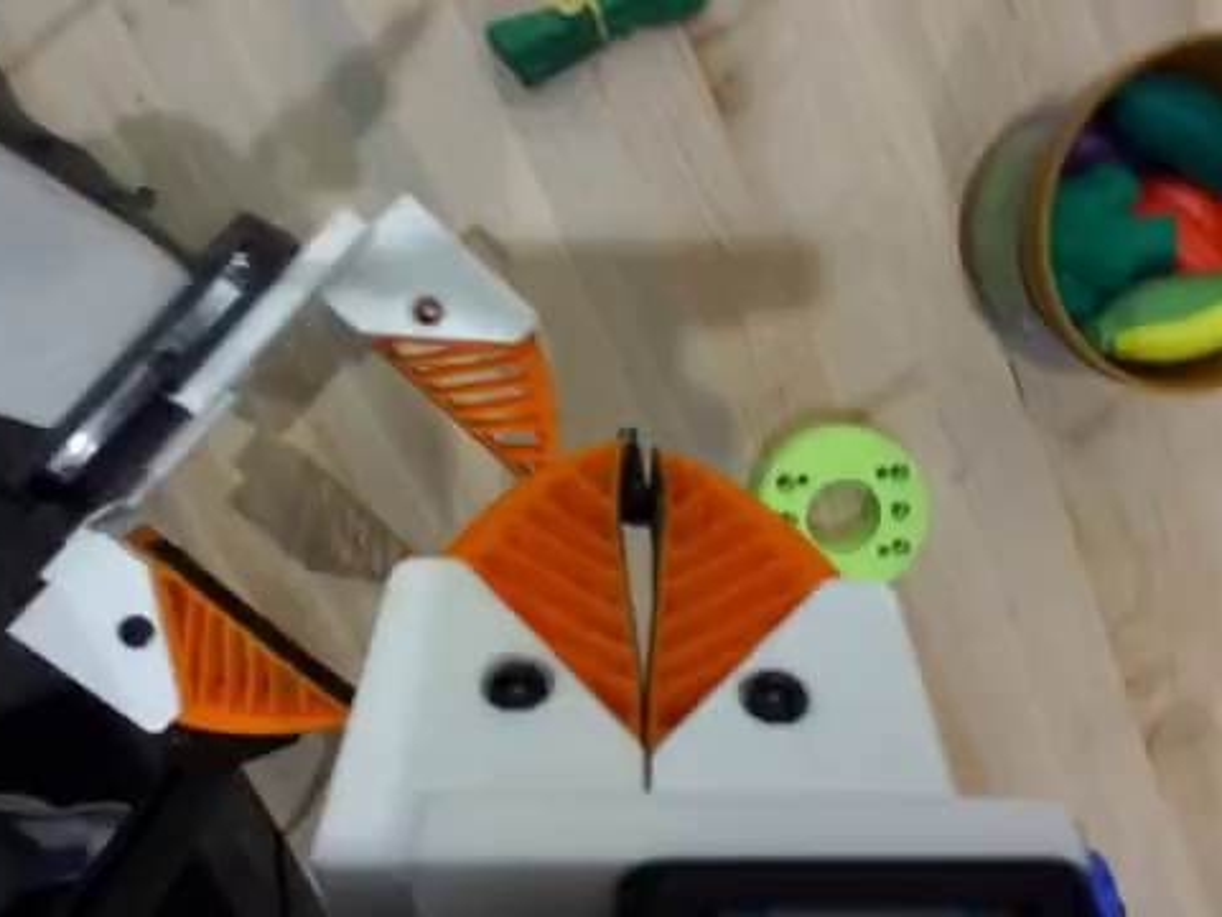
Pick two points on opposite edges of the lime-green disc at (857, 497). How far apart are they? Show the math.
Actual size: about 8.6 cm
Endpoints: (790, 437), (915, 549)
Size in pixels = sqrt((915 - 790)^2 + (549 - 437)^2) = 168 px
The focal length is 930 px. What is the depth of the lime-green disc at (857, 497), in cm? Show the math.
Depth = focal length * actual size / size in pixels = 930 * 8.6 / 168 = 47.6 cm
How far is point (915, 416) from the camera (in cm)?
47.3
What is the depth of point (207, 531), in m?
0.464
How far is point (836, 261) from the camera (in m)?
0.455
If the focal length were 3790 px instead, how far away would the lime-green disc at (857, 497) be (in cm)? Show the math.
Depth = focal length * actual size / size in pixels = 3790 * 8.6 / 168 = 194.0 cm
